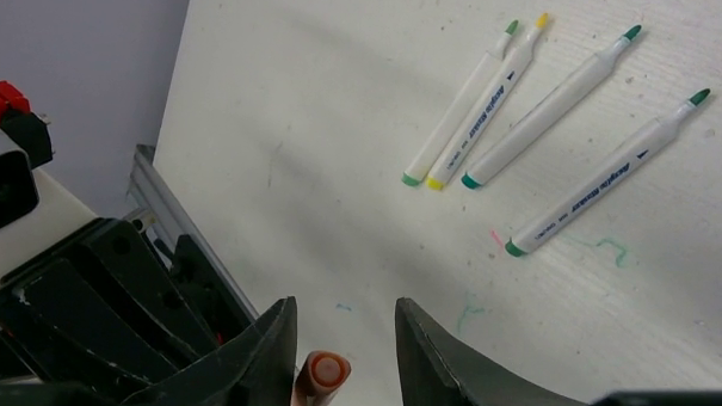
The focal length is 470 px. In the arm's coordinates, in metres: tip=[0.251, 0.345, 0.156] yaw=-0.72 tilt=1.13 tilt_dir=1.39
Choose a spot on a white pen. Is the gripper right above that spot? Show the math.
White pen: at (596, 68)
Going straight down, the gripper lands at: (548, 268)
Error right in the image ≈ 0.028 m
Error up in the image ≈ 0.097 m
Image right, in the arm's axes = (cos(yaw), sin(yaw)) = (cos(-0.72), sin(-0.72)) = (0.752, -0.659)
Image up, in the arm's axes = (-sin(yaw), cos(yaw)) = (0.659, 0.752)
Move = error right * image right + error up * image up = 0.028 * (0.752, -0.659) + 0.097 * (0.659, 0.752) = (0.085, 0.054) m
Goal = tip + move = (0.251, 0.345) + (0.085, 0.054) = (0.336, 0.399) m
Distance to move = sqrt(0.085^2 + 0.054^2) = 0.101 m
Lined up (within 0.02 m)? 0.101 >= 0.02, so no
